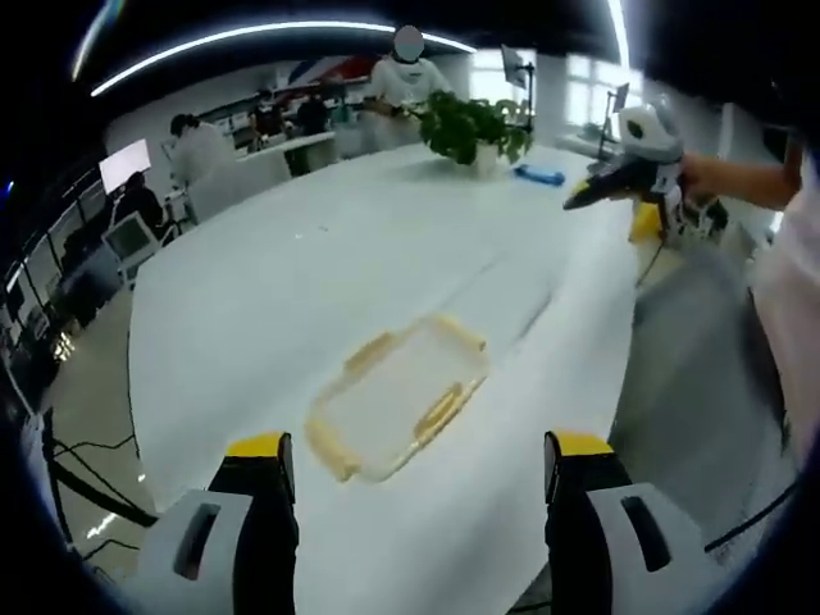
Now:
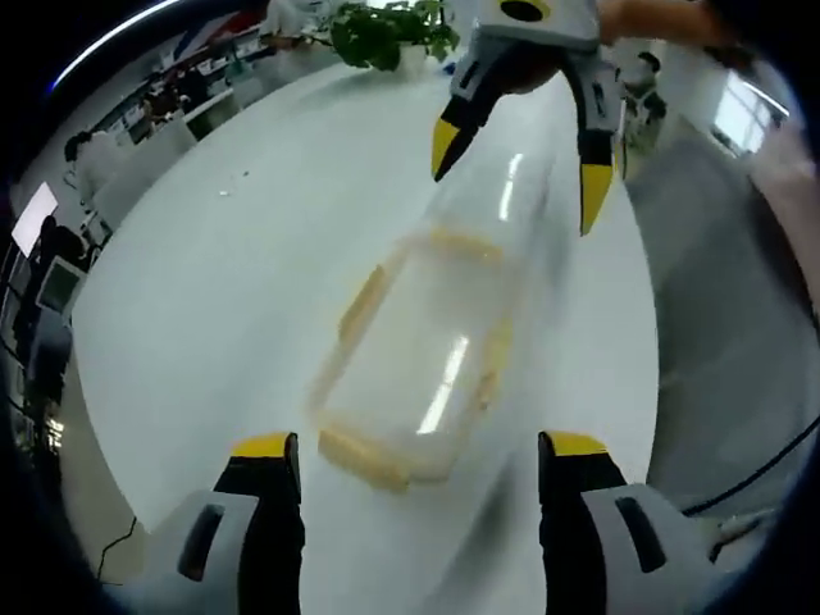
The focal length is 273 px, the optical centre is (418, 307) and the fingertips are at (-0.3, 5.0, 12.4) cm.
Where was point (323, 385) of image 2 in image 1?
[322, 397]
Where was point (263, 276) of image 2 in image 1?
[309, 310]
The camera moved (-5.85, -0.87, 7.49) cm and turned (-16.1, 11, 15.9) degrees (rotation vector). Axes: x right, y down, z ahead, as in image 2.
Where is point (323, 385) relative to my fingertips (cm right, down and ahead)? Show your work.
Match in image 1: (322, 397)
Lens distortion: too large to triangulate
Depth ≈ 18.0 cm
Right of the camera ≈ -6.7 cm
Down from the camera ≈ 5.5 cm
Offset = (right, down, depth) - fingertips = (-6.7, 5.5, 18.0) - (-0.3, 5.0, 12.4) = (-6.4, 0.5, 5.6) cm
Is that point where the fingertips would close? no
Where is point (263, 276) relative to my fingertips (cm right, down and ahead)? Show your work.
Match in image 1: (309, 310)
Lens distortion: too large to triangulate
Depth ≈ 23.2 cm
Right of the camera ≈ -15.0 cm
Down from the camera ≈ -3.1 cm
Offset = (right, down, depth) - fingertips = (-15.0, -3.1, 23.2) - (-0.3, 5.0, 12.4) = (-14.7, -8.1, 10.8) cm
Is that point where the fingertips would close? no
